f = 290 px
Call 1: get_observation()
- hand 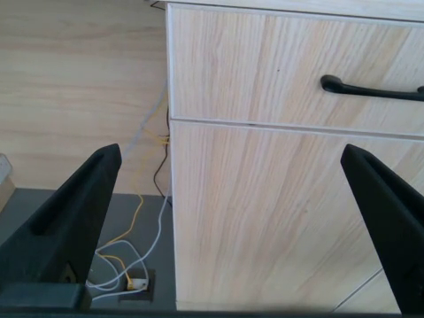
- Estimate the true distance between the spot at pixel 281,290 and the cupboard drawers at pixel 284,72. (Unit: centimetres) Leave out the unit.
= 48.3
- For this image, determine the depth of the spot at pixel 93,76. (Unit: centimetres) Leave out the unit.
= 84.0
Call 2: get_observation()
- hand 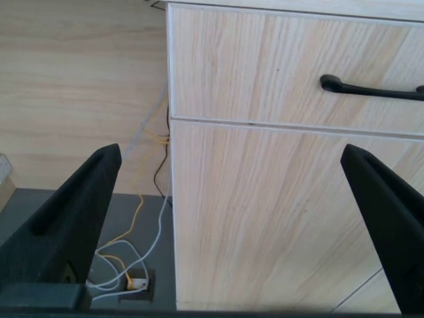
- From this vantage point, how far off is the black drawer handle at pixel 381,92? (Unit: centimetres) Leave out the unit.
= 30.0
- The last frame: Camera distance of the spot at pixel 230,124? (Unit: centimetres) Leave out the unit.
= 35.3
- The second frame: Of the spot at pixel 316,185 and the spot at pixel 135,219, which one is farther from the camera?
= spot at pixel 135,219
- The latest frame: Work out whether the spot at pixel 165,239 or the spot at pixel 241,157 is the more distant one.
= spot at pixel 165,239
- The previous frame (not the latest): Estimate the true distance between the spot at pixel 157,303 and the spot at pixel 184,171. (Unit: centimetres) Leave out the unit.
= 78.7
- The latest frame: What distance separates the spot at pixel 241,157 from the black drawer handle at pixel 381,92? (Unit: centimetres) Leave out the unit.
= 17.3
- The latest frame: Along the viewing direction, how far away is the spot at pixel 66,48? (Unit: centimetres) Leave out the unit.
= 78.8
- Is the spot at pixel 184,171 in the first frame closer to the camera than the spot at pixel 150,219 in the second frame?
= yes
